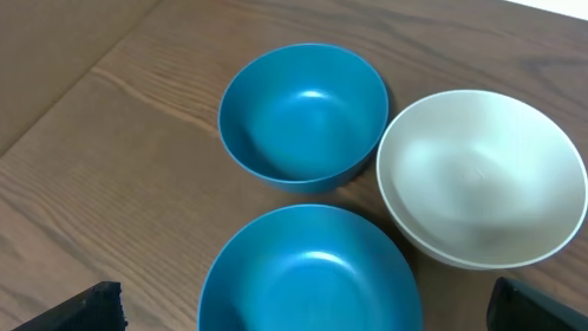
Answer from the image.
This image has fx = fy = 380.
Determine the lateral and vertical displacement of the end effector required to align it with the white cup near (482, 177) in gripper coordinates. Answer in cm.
Move the gripper 18.5 centimeters right and 10.9 centimeters down.
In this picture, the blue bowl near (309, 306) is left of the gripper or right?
It's right for the blue bowl near (309, 306).
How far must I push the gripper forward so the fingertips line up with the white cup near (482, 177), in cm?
Around 27.0 centimeters to go.
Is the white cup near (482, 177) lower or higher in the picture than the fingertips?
In the picture, the white cup near (482, 177) appears higher than the fingertips.
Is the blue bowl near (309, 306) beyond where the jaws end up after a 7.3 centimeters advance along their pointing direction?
Yep.
